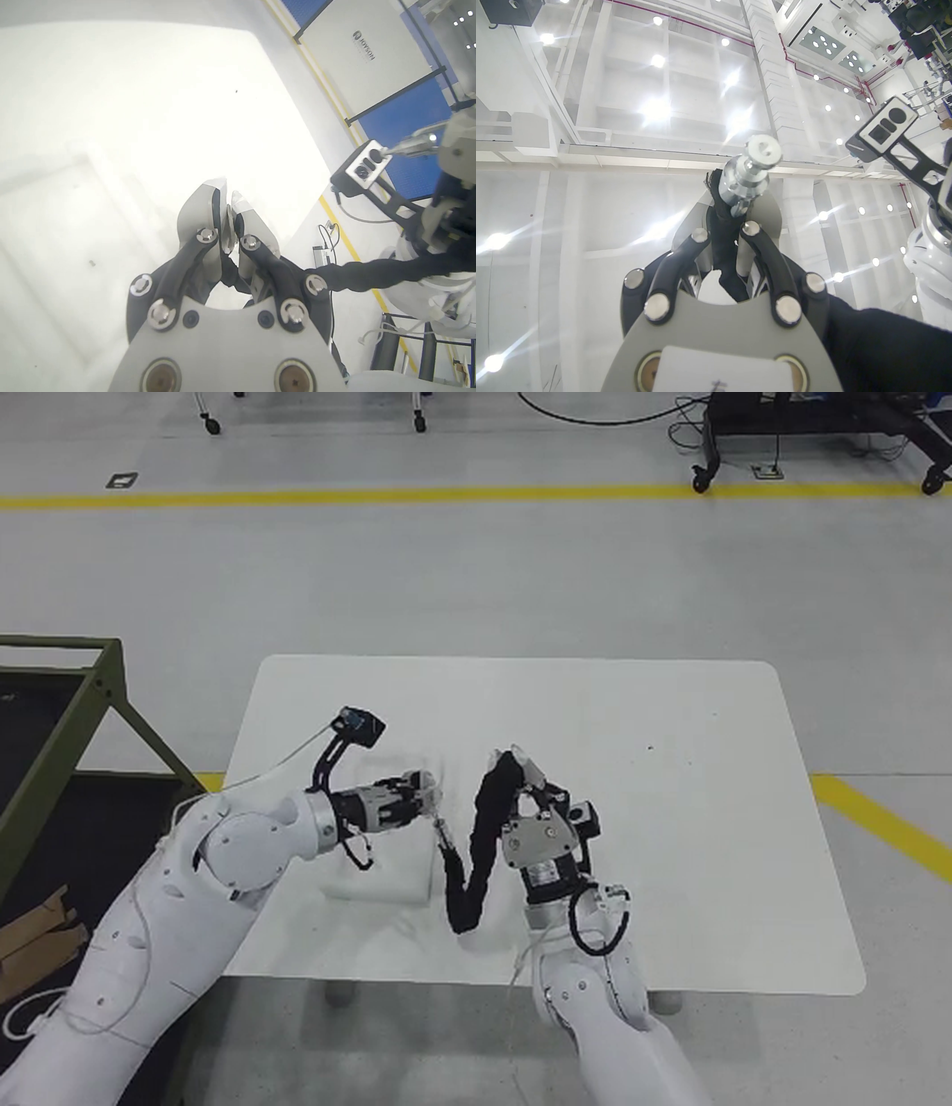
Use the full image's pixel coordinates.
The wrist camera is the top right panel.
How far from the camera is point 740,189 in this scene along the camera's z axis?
89mm

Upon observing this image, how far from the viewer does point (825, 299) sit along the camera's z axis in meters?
0.062

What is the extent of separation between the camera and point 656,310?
5.4cm

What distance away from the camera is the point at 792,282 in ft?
0.207

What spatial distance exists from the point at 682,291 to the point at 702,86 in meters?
4.883

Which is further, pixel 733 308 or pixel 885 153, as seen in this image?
pixel 885 153

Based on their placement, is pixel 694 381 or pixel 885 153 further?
pixel 885 153

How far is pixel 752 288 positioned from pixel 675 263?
0.141ft

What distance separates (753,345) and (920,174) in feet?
0.775

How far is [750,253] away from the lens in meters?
0.089

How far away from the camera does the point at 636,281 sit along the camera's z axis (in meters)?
0.070

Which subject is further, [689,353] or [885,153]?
[885,153]

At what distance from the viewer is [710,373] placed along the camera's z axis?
4.3cm

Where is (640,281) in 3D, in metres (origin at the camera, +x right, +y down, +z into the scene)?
(-0.031, 0.037, 0.070)

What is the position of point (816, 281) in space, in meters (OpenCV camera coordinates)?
(0.038, 0.037, 0.069)

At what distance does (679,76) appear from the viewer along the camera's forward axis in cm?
411.7

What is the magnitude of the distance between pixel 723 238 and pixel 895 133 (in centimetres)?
19.4
